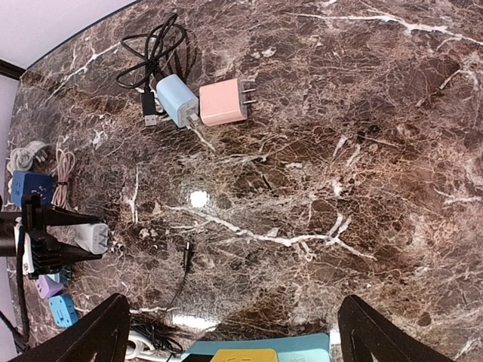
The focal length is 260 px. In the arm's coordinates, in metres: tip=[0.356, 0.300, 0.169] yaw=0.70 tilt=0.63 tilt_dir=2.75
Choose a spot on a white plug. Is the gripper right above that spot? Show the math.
White plug: at (91, 235)
Where the gripper would land: (288, 251)
Gap right in the image ~ -0.241 m
Gap up in the image ~ 0.004 m
Image right, in the arm's axes = (cos(yaw), sin(yaw)) = (cos(0.70), sin(0.70)) = (0.765, 0.644)
Image up, in the arm's axes = (-sin(yaw), cos(yaw)) = (-0.644, 0.765)
Move = gap right * image right + gap up * image up = -0.241 * (0.765, 0.644) + 0.004 * (-0.644, 0.765) = (-0.187, -0.152) m
New position = tip + move = (0.356, 0.300) + (-0.187, -0.152) = (0.169, 0.148) m
Length of the move = sqrt((-0.187)**2 + (-0.152)**2) = 0.241 m
Lined up (within 0.02 m)? 0.241 >= 0.02, so no
